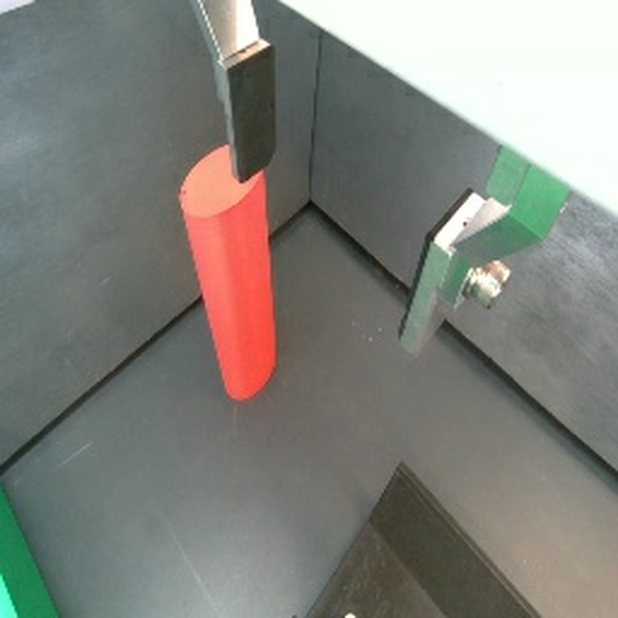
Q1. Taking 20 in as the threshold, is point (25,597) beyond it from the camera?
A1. No

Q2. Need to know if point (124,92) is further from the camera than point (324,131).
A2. No

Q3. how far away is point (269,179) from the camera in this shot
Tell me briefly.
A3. Point (269,179) sits about 15.1 in away.

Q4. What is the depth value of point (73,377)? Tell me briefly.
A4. 11.7 in.

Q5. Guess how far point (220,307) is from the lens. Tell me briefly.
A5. Roughly 9.3 in.

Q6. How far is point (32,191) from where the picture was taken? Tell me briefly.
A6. The depth is 11.0 in.

